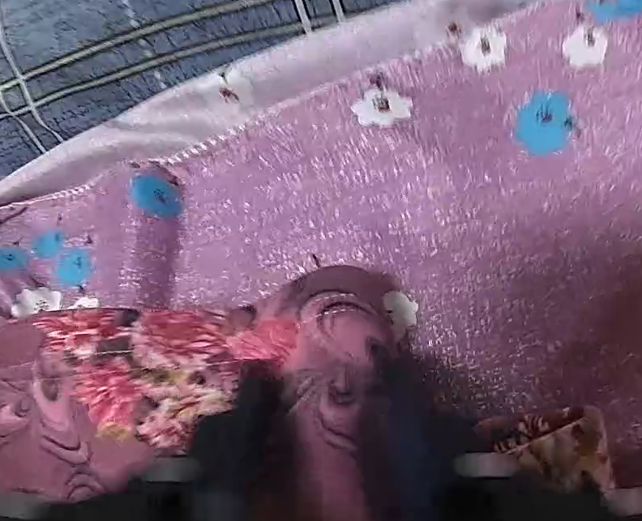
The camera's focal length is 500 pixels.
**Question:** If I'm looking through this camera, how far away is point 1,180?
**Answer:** 22.9 centimeters

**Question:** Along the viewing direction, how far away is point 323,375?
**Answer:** 11.1 centimeters

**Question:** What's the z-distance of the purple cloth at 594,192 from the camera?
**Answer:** 13.6 centimeters

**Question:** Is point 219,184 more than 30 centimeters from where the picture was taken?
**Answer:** No

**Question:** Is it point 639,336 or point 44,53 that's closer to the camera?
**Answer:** Point 639,336

